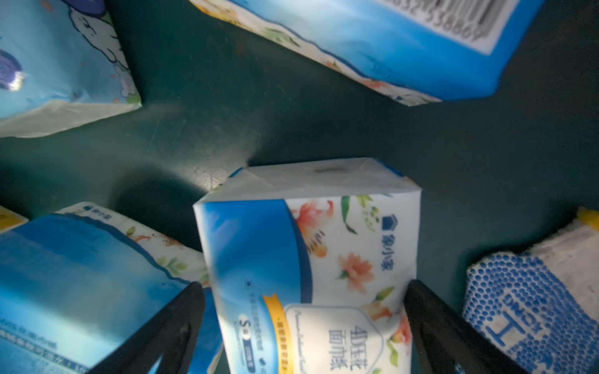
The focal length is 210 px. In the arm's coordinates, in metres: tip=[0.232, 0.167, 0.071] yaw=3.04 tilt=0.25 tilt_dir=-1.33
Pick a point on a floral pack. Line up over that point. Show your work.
Floral pack: at (309, 230)
Going straight down, the gripper lands at: (300, 297)
Error right in the image ≈ 0.003 m
Error up in the image ≈ 0.036 m
Image right, in the arm's axes = (cos(yaw), sin(yaw)) = (cos(3.04), sin(3.04)) = (-0.995, 0.101)
Image up, in the arm's axes = (-sin(yaw), cos(yaw)) = (-0.101, -0.995)
Move = error right × image right + error up × image up = 0.003 × (-0.995, 0.101) + 0.036 × (-0.101, -0.995) = (-0.007, -0.036) m
Goal = tip + move = (0.232, 0.167) + (-0.007, -0.036) = (0.225, 0.131) m
Length of the move = √((-0.007)² + (-0.036)²) = 0.037 m
Lined up to begin with (within 0.02 m)? 0.037 ≥ 0.02, so no
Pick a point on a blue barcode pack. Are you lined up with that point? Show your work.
Blue barcode pack: at (427, 51)
Going straight down, the gripper lands at: (300, 297)
Error right in the image ≈ 0.040 m
Error up in the image ≈ 0.093 m
Image right, in the arm's axes = (cos(yaw), sin(yaw)) = (cos(3.04), sin(3.04)) = (-0.995, 0.101)
Image up, in the arm's axes = (-sin(yaw), cos(yaw)) = (-0.101, -0.995)
Move = error right × image right + error up × image up = 0.040 × (-0.995, 0.101) + 0.093 × (-0.101, -0.995) = (-0.049, -0.088) m
Goal = tip + move = (0.232, 0.167) + (-0.049, -0.088) = (0.183, 0.079) m
Length of the move = √((-0.049)² + (-0.088)²) = 0.101 m
Lined up (within 0.02 m)? 0.101 ≥ 0.02, so no
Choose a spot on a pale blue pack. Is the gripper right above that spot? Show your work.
Pale blue pack: at (92, 271)
Going straight down, the gripper lands at: (300, 297)
Error right in the image ≈ -0.109 m
Error up in the image ≈ 0.001 m
Image right, in the arm's axes = (cos(yaw), sin(yaw)) = (cos(3.04), sin(3.04)) = (-0.995, 0.101)
Image up, in the arm's axes = (-sin(yaw), cos(yaw)) = (-0.101, -0.995)
Move = error right × image right + error up × image up = -0.109 × (-0.995, 0.101) + 0.001 × (-0.101, -0.995) = (0.108, -0.012) m
Goal = tip + move = (0.232, 0.167) + (0.108, -0.012) = (0.340, 0.155) m
Length of the move = √(0.108² + (-0.012)²) = 0.109 m
Lined up (within 0.02 m)? 0.109 ≥ 0.02, so no
